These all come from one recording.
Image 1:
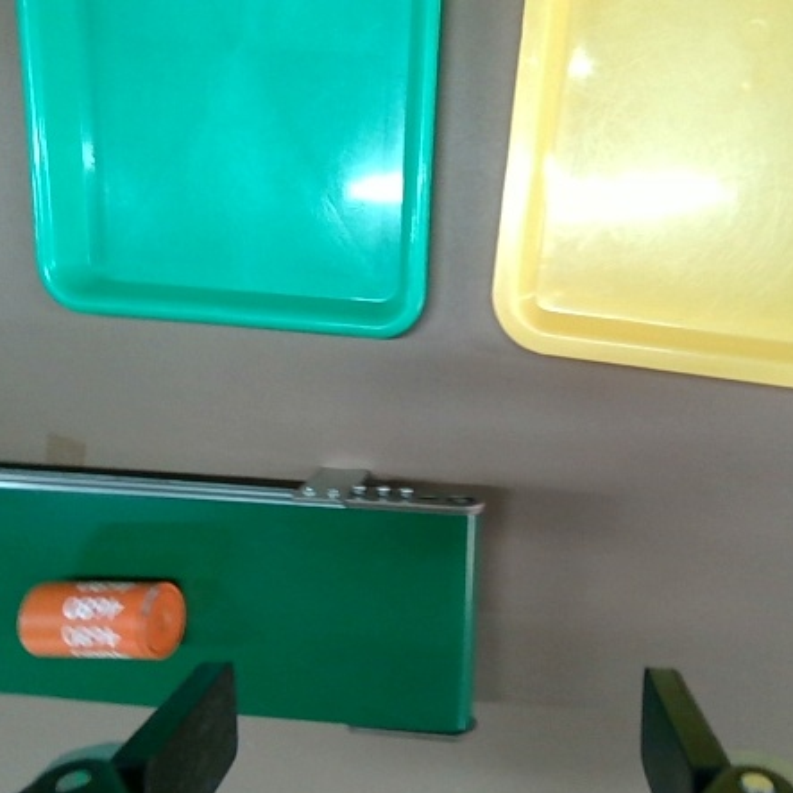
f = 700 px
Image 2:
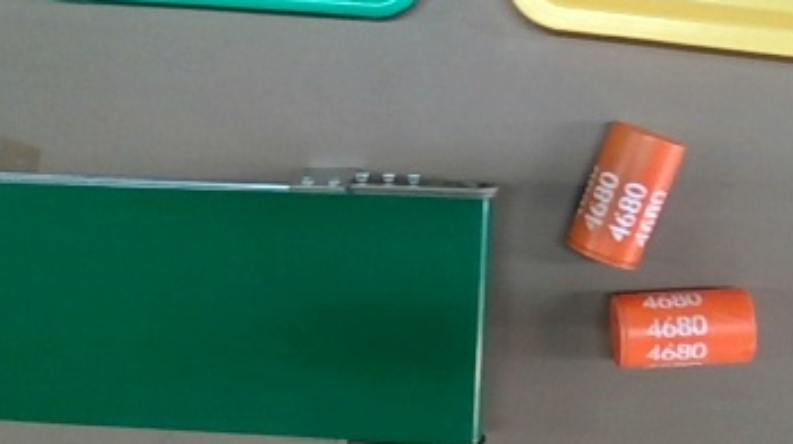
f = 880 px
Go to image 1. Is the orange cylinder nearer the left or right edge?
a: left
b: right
a
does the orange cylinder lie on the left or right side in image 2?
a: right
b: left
a
